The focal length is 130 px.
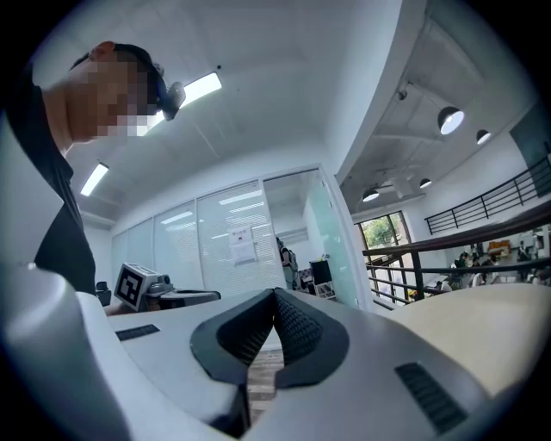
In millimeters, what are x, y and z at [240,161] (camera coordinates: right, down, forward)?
(-578, -1031, 2004)

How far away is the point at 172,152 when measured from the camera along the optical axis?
2.06 meters

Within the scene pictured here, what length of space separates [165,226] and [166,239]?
0.722 ft

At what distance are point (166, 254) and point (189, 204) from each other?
0.92 meters

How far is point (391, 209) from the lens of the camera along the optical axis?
4833mm

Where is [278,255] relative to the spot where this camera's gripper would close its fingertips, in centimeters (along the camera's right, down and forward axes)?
(4.5, 34.7, 150.8)

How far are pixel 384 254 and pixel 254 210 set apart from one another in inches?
66.39

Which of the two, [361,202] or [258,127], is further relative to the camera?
[361,202]

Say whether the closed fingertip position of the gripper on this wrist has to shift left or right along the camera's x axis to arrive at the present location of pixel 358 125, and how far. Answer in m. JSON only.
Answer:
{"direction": "right", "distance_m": 0.831}

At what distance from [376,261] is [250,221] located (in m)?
5.64

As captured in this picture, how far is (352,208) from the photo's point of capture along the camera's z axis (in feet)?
14.73

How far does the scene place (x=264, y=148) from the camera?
2021mm

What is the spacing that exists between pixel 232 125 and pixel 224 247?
2.15m

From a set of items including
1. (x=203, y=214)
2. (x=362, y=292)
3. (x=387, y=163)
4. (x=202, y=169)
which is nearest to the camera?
(x=362, y=292)

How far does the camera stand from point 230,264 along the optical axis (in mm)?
1638

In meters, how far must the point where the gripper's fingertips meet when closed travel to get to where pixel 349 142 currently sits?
1.73

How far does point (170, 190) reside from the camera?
6.751ft

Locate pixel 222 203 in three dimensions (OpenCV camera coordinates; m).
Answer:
(-0.787, -0.297, 1.849)

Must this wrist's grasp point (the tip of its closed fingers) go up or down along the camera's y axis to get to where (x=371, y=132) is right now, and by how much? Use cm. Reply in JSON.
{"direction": "up", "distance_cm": 101.5}

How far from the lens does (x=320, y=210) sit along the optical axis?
2226 mm

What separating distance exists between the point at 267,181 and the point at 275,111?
1.37 meters

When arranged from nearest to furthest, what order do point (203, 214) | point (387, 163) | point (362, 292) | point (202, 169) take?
1. point (362, 292)
2. point (203, 214)
3. point (202, 169)
4. point (387, 163)

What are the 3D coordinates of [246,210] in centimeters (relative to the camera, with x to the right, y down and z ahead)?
(-40.2, -18.2, 178.7)

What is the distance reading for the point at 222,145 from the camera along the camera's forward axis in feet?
7.06

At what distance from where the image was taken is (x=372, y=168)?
13.229 feet

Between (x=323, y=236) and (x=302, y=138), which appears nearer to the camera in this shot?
(x=302, y=138)
